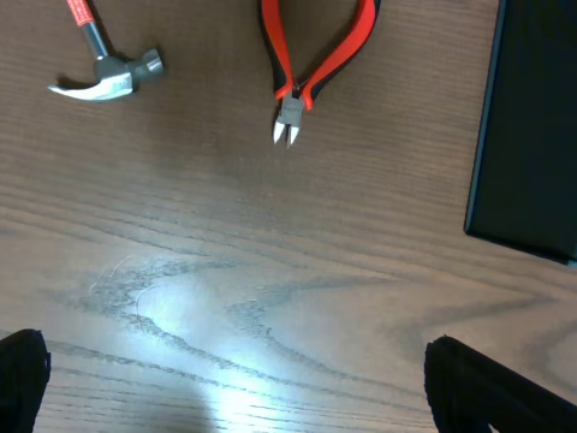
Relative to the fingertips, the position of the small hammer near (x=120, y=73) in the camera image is higher.
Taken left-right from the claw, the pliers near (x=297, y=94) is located 3.5 cm to the right.
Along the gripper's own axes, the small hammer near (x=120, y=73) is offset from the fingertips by 6.8 cm to the left, 4.8 cm up and 16.4 cm forward.
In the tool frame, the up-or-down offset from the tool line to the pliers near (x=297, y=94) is 3.5 cm up.
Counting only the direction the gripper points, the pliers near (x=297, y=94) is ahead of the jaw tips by 17.3 cm.
